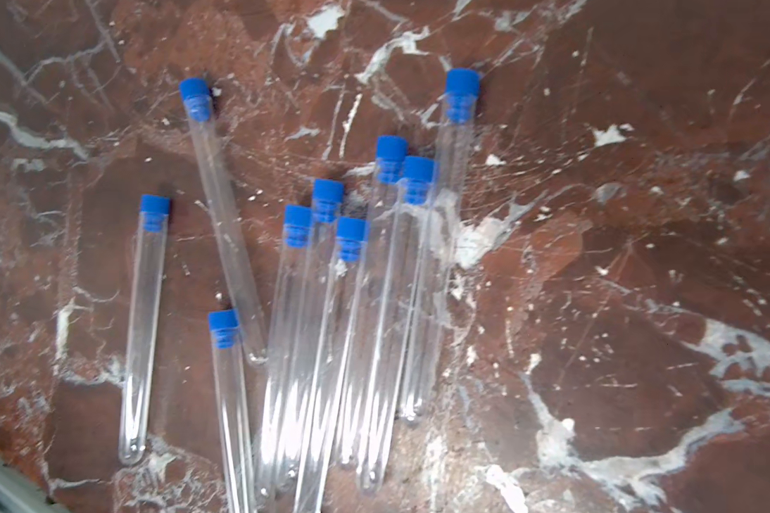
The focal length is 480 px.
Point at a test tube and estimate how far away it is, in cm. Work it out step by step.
Pixel: (151, 238)
Opposite edges: (128, 465), (155, 196)
Apparent size = sqrt((155 - 128)^2 + (465 - 196)^2) = 270 px
Physical size: about 16.6 cm
Distance from the camera = focal length * physical size / apparent size = 480 * 16.6 / 270 = 29.5 cm
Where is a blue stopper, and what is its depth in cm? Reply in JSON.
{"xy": [193, 89], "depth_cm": 27.4}
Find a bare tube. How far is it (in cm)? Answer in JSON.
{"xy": [231, 391], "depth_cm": 28.1}
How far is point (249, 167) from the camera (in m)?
0.28
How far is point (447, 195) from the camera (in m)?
0.23
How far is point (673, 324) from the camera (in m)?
0.20
